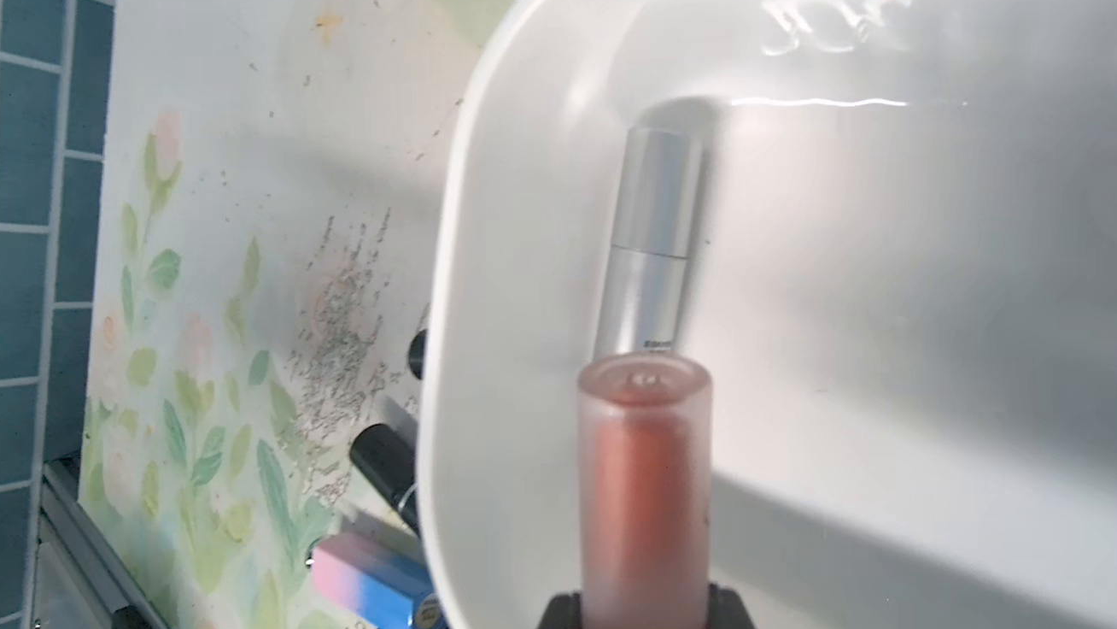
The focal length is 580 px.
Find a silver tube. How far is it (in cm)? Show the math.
Location: (656, 234)
Edges: (611, 240), (690, 252)
Span in pixels = √((690 − 611)² + (252 − 240)²) = 80 px
Actual span ≈ 2.3 cm
Distance = focal length × actual span / span in pixels = 580 × 2.3 / 80 = 16.7 cm
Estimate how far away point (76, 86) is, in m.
0.483
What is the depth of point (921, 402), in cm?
14.8
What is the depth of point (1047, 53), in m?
0.134
